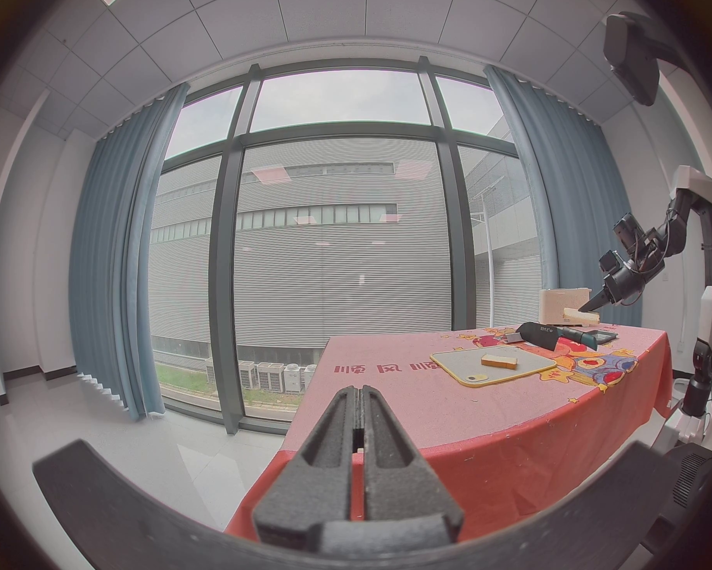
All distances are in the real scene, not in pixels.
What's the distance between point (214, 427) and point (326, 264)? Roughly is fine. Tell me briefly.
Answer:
Straight line: 1.39 metres.
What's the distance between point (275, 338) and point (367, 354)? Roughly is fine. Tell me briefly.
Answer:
Straight line: 0.87 metres.
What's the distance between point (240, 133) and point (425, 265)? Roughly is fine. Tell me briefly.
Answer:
Straight line: 1.60 metres.
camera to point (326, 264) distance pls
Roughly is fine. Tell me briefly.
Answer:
Around 1.20 metres.
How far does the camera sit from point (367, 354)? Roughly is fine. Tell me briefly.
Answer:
That's 0.52 metres.
